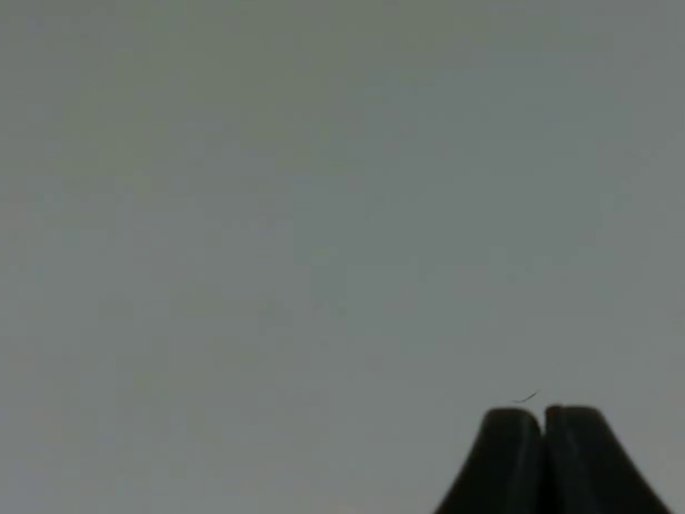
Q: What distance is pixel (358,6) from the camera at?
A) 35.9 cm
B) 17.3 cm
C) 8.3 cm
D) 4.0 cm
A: A)
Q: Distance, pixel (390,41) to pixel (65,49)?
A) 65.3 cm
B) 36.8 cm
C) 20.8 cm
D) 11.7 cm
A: D)
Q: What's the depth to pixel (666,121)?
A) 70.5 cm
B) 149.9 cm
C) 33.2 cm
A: C)
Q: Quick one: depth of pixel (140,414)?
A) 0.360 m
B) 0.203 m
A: A)
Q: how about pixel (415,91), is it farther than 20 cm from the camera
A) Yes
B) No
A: A)
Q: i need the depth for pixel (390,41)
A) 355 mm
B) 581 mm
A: A)
